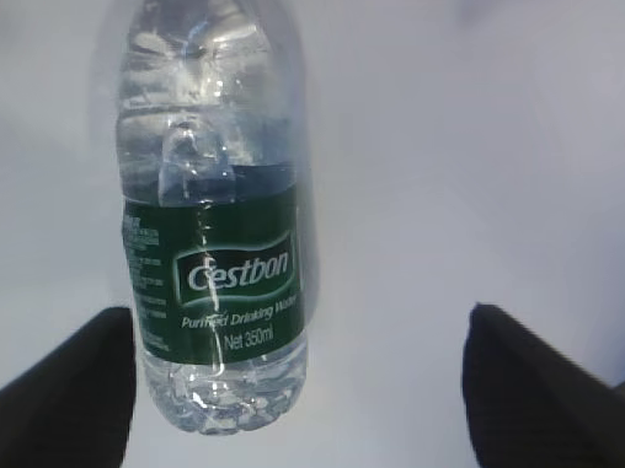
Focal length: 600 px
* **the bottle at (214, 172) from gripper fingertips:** 0.083 m.
